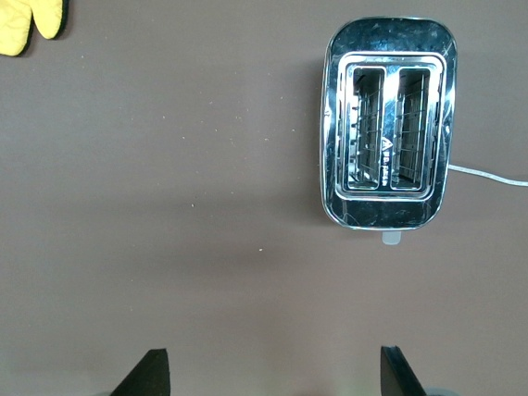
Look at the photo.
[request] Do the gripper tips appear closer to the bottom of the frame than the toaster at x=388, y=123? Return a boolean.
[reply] true
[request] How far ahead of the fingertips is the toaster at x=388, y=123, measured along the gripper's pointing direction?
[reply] 10.5 in
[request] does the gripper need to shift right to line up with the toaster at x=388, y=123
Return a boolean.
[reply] true
